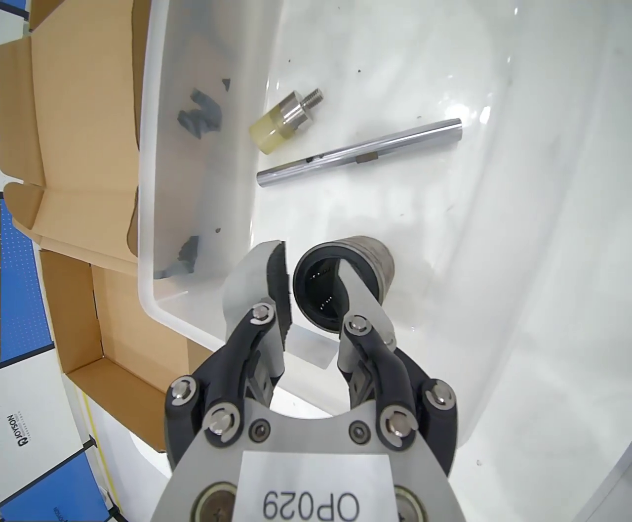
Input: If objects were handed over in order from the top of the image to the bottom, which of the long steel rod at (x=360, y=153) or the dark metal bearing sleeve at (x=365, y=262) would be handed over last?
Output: The dark metal bearing sleeve.
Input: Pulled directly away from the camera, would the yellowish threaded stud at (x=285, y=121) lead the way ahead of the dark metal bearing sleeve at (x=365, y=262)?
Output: Yes.
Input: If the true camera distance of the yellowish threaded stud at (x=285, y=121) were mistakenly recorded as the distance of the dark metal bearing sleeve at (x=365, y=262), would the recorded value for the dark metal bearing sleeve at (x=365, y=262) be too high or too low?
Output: Too high.
